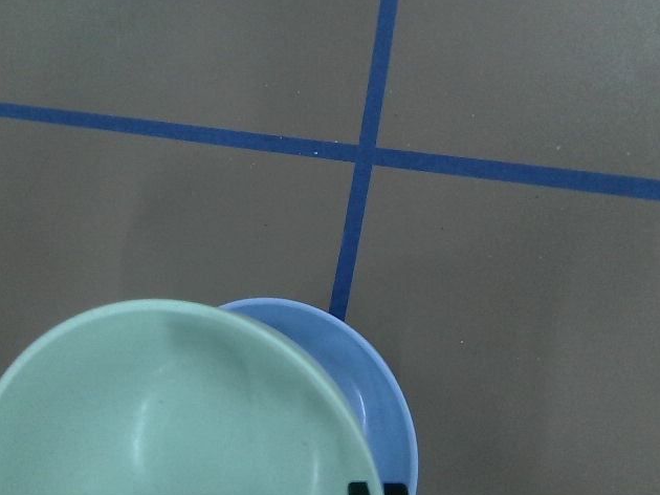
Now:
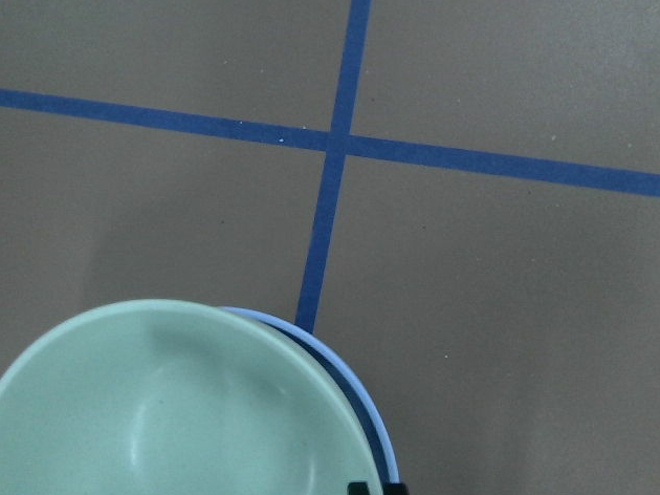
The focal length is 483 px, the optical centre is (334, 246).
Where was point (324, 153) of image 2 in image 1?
[353, 164]
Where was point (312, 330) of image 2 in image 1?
[344, 318]
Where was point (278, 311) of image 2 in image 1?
[314, 302]
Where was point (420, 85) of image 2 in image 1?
[438, 102]
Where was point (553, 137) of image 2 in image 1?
[558, 147]
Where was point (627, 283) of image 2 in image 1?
[625, 277]
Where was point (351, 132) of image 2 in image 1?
[377, 145]
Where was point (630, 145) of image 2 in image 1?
[628, 153]
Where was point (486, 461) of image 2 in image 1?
[498, 434]
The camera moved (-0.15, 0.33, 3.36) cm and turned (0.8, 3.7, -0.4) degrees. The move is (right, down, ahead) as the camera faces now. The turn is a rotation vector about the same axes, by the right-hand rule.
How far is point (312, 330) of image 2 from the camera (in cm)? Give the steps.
In image 1: (344, 318)
Lens distortion: small
Corrected for the turn = (344, 318) rotated by (-0.8, -3.7, 0.4) degrees = (312, 325)
Parallax in y = 325 - 330 = -5 px, too small to triangulate
Depth ≈ 23.5 cm
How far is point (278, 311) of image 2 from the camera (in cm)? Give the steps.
In image 1: (314, 302)
Lens distortion: small
Corrected for the turn = (314, 302) rotated by (-0.8, -3.7, 0.4) degrees = (282, 309)
Parallax in x = 282 - 278 = 4 px, too small to triangulate
Depth ≈ 23.8 cm
